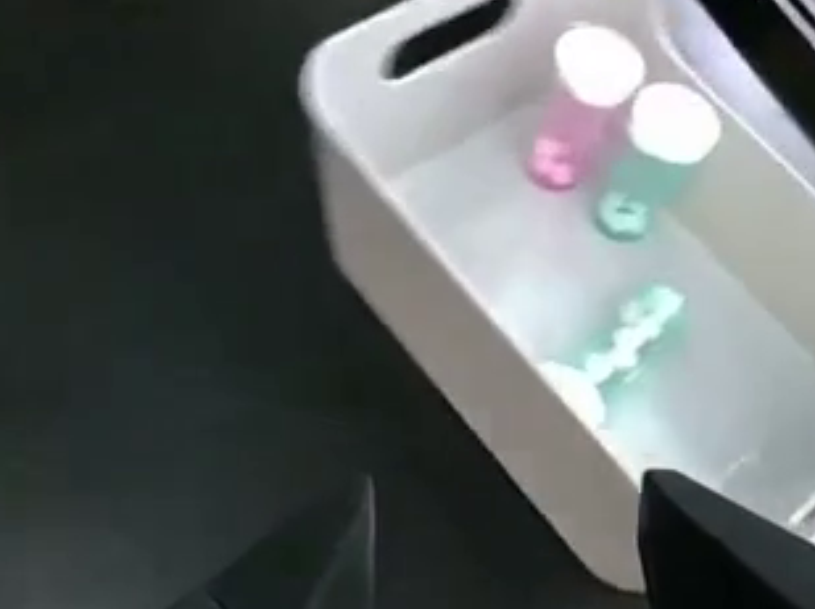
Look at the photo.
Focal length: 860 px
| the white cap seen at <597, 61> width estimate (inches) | 1.3 |
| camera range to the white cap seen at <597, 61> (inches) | 11.4 |
